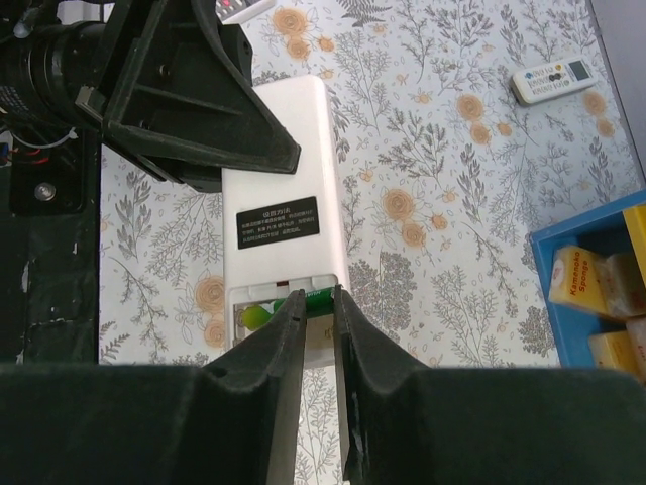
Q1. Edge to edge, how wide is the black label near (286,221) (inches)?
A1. Looks like 0.6 in.

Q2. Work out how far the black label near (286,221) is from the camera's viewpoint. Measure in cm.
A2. Its depth is about 16.8 cm.

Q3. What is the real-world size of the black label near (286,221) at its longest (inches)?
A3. 1.4 in or so.

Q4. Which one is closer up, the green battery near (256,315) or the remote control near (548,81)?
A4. The green battery is nearer the lens.

